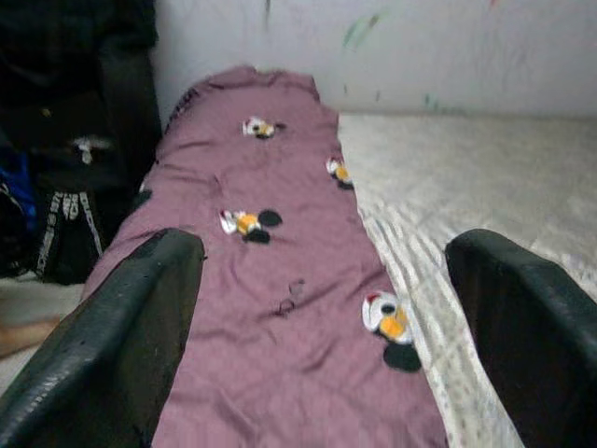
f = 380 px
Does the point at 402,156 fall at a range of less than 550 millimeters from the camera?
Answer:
no
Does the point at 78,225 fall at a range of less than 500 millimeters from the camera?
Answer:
no
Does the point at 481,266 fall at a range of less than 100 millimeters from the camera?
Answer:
yes
